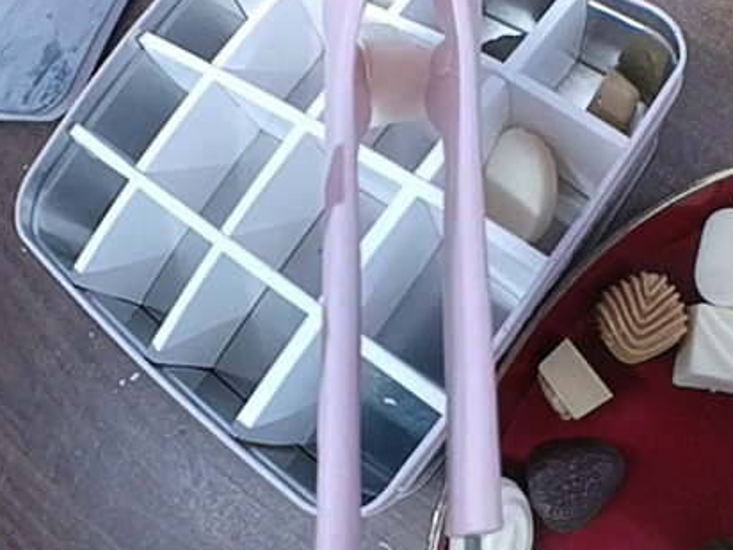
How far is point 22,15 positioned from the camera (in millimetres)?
327

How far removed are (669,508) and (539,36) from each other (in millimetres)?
158

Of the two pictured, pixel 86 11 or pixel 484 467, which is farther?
pixel 86 11

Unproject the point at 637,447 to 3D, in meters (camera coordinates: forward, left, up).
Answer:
(0.179, -0.089, -0.056)

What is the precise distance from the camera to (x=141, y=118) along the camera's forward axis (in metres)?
0.24

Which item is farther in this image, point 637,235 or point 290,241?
point 290,241

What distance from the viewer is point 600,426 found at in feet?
0.60

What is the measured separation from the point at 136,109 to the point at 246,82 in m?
0.06

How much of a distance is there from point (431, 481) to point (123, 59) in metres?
0.20

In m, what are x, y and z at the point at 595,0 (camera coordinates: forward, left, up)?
(0.177, -0.074, 0.092)

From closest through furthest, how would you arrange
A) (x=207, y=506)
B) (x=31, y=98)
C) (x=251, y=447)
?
(x=251, y=447), (x=207, y=506), (x=31, y=98)

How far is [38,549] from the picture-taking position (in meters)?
0.23

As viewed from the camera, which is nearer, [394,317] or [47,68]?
[394,317]

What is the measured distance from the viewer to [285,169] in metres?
0.19

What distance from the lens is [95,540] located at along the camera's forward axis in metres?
0.23

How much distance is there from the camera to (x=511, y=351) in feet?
0.57

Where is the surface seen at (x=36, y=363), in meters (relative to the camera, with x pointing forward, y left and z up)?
(0.256, 0.157, -0.039)

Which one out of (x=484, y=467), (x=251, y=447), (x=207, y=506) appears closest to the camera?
(x=484, y=467)

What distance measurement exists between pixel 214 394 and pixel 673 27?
0.19 meters

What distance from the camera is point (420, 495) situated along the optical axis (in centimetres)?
19.8

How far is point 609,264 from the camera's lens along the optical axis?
179 mm

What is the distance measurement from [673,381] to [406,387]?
0.09m

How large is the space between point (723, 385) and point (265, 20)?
0.20m
